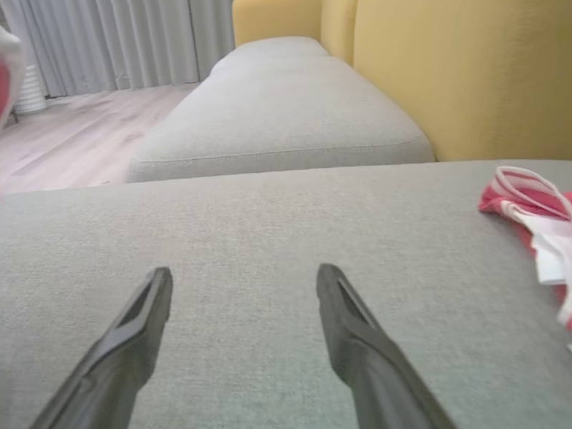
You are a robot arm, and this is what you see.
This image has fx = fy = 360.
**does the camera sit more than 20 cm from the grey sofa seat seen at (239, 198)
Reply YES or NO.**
YES.

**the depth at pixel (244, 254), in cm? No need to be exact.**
Approx. 26 cm.

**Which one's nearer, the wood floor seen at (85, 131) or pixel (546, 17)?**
Pixel (546, 17).

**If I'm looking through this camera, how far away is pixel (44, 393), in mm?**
Approx. 164 mm.

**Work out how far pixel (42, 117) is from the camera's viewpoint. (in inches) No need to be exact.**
Approx. 111 in.

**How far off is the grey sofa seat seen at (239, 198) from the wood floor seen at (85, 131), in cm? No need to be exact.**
Approx. 233 cm.

